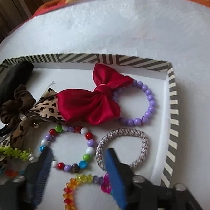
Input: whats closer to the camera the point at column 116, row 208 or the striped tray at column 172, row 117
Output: point at column 116, row 208
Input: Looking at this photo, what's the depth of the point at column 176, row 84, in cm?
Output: 20.6
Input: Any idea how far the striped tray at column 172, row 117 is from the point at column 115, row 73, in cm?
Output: 10.4
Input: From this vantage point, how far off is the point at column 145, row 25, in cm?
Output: 24.7
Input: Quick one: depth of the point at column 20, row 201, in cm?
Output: 5.3
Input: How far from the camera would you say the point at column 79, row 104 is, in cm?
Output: 17.8
